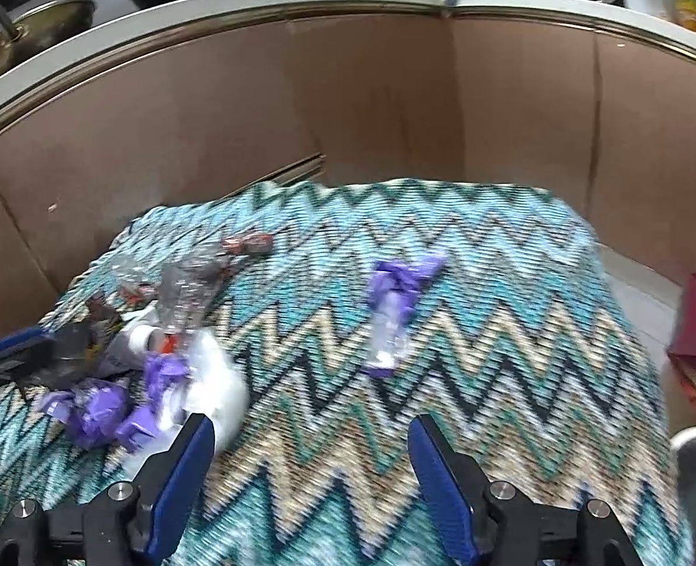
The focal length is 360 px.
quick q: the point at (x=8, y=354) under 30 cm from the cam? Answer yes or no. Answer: yes
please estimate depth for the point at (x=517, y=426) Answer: Roughly 16.3 cm.
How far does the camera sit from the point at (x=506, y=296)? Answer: 24.3 cm or so.
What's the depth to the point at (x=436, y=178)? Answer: It's 106.1 cm away.
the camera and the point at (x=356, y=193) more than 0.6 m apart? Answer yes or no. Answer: no
